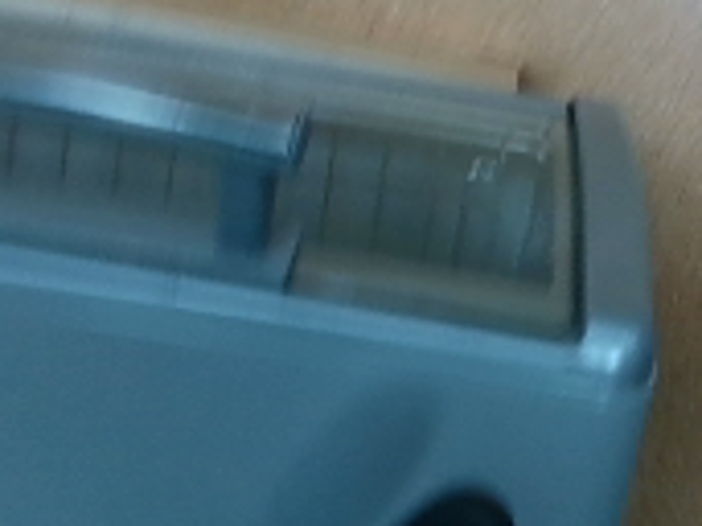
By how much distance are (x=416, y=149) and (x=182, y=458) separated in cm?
14.7

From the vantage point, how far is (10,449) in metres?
0.34

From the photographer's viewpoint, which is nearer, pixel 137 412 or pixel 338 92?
pixel 137 412

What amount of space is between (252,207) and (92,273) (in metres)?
0.04

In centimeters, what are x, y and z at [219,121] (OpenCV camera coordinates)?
(-3.1, -3.3, 29.7)

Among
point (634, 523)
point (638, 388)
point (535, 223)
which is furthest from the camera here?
point (634, 523)

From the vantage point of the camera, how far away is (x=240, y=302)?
325 millimetres

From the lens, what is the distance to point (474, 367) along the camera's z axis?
12.67 inches

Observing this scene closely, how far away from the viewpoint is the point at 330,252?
1.105 ft

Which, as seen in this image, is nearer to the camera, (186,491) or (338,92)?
(186,491)

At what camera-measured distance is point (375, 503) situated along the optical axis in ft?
1.10

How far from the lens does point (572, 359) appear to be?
12.58 inches

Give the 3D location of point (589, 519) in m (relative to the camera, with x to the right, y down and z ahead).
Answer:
(0.063, 0.067, 0.333)

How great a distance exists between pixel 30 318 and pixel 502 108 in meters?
0.20

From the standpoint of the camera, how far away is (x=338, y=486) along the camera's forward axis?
1.104 ft

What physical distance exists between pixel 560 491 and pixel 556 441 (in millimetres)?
14

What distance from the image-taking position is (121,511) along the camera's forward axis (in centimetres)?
34.6

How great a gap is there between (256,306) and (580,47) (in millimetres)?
264

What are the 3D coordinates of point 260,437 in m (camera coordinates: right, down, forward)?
(-0.023, 0.045, 0.334)

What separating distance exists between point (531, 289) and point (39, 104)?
134 mm

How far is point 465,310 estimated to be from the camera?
327 mm

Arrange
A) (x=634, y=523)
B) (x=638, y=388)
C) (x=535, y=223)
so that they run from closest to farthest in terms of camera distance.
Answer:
(x=638, y=388)
(x=535, y=223)
(x=634, y=523)

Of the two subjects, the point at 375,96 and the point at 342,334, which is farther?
the point at 375,96
